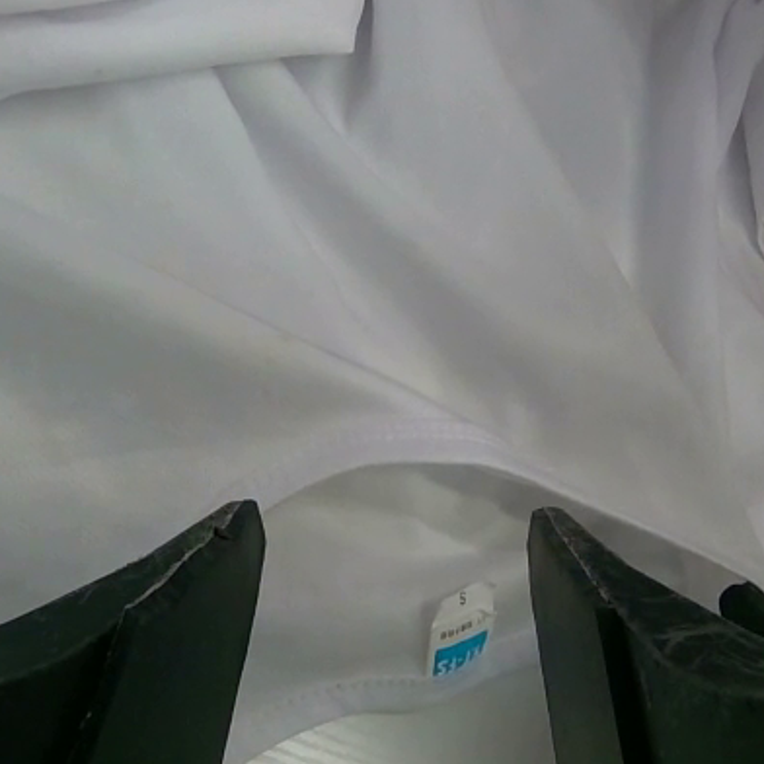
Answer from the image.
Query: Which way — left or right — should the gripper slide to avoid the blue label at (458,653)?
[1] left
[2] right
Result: [1]
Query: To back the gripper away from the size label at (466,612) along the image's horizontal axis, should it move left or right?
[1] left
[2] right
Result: [1]
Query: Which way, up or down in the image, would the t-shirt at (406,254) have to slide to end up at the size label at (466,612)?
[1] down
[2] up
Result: [1]
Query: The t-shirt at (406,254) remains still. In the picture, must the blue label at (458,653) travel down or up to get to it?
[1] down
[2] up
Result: [2]
